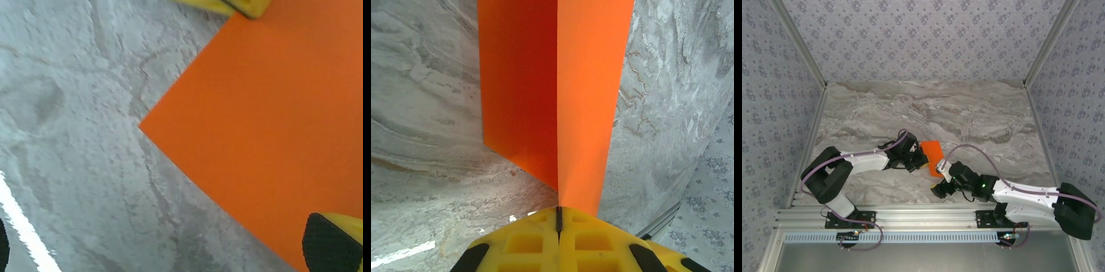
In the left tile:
[request] the orange paper located at column 309, row 102 less than 20 centimetres from the end effector fingertips
[reply] Yep.
